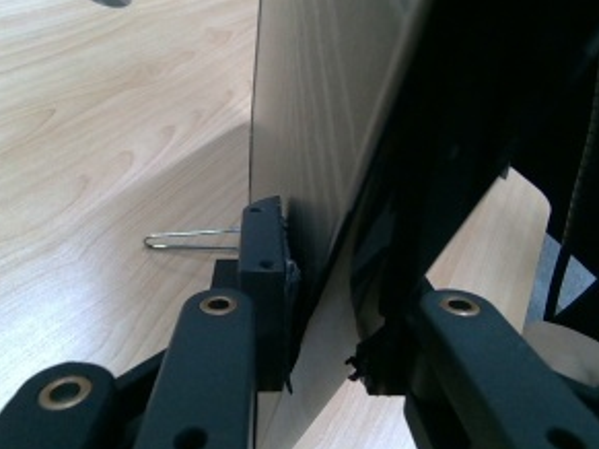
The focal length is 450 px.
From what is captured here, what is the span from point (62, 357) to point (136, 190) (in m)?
0.128

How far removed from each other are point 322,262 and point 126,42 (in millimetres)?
402

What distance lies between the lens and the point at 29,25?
36.0 centimetres

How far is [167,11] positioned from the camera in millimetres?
453

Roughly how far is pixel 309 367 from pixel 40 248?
23.6 cm

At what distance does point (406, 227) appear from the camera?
0.062m

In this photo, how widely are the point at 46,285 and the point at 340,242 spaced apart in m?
0.245

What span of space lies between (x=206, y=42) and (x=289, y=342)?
428 millimetres

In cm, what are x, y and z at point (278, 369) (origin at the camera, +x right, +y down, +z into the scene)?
(-0.4, 2.8, 8.4)

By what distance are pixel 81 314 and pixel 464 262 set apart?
0.341m

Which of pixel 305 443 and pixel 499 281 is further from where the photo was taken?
pixel 499 281

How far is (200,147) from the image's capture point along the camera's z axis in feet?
1.211

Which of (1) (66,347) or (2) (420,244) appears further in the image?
(1) (66,347)

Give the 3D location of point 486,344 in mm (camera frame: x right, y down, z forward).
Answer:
(28, 18, 68)

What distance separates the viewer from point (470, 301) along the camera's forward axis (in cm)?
8.0

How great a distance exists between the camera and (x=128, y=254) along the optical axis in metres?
0.288

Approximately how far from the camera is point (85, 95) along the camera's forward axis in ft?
1.130

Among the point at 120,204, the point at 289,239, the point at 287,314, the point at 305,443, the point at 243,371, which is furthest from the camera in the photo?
the point at 120,204

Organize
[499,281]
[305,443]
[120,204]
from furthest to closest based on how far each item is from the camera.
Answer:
[499,281] > [120,204] > [305,443]

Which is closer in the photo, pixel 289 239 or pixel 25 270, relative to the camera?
pixel 289 239

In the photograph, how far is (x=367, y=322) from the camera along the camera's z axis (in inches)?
3.04

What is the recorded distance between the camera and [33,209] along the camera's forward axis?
0.902 feet

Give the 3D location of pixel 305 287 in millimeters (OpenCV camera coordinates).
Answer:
(1, 12, 87)
